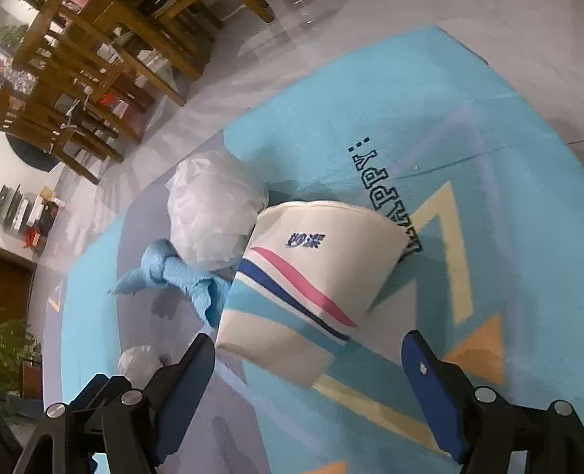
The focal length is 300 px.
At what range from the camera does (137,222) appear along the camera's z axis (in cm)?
31.2

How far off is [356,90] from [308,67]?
761 millimetres

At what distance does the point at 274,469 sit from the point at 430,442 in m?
0.092

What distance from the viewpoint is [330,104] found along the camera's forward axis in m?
0.224

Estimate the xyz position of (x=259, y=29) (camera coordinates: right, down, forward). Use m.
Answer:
(-0.188, -1.075, 1.254)

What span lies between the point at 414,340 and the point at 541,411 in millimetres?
56

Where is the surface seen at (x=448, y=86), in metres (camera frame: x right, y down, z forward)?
(0.110, -0.112, 0.172)

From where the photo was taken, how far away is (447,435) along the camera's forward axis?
62 millimetres

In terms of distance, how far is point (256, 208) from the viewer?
18.2 centimetres

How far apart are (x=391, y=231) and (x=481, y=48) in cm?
77.5

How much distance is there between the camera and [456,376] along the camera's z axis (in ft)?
0.248

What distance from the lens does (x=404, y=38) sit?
0.717 ft

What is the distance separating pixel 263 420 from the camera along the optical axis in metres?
0.150

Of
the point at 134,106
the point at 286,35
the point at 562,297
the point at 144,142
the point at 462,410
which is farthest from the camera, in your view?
the point at 134,106

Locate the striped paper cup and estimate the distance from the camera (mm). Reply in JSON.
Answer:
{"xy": [311, 283], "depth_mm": 130}

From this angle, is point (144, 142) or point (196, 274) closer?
point (196, 274)

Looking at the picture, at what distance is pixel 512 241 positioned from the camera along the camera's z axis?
0.118m
